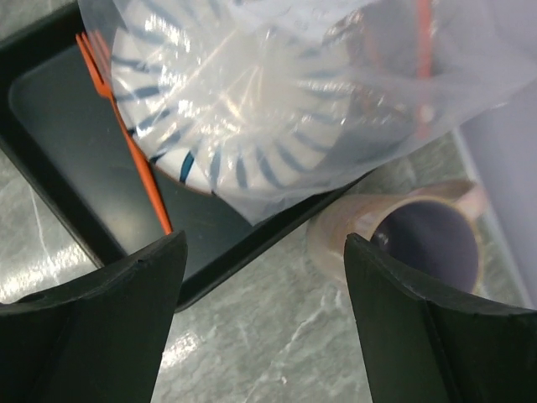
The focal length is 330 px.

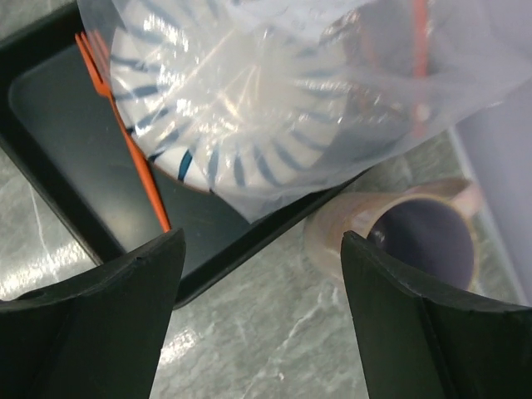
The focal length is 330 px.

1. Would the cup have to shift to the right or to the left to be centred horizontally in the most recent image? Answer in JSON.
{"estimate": "left"}
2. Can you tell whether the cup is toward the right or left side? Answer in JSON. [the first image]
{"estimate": "right"}
